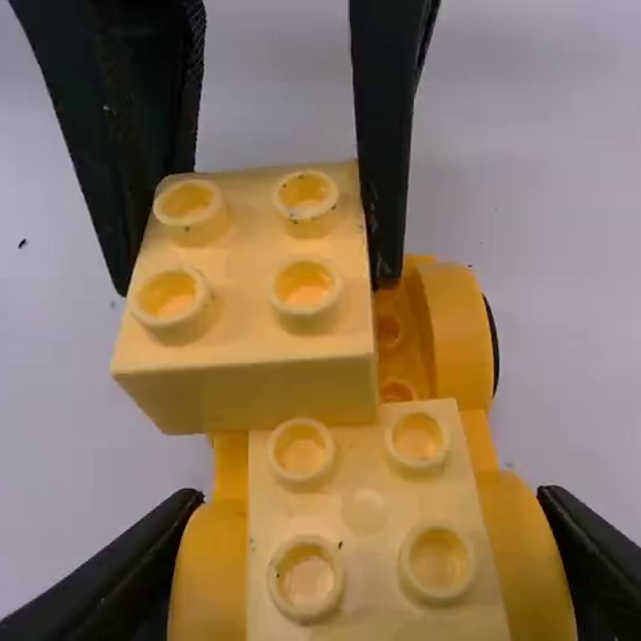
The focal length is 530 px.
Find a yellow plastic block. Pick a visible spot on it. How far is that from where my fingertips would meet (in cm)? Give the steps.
Where the fingertips would meet: at (376, 518), depth ≈ 9.5 cm
Yellow plastic block: at (247, 330), depth ≈ 6.6 cm
Forward = object depth - fingertip depth = 6.6 - 9.5 = -2.9 cm
Right of the fingertips ≈ -1.6 cm
Down from the fingertips ≈ -3.4 cm
Straight-line distance = √(forward² + right² + down²) = √((-2.9)² + (-1.6)² + (-3.4)²) = 4.7 cm
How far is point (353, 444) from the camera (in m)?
0.076
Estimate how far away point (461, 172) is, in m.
0.178
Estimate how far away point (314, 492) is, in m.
0.071
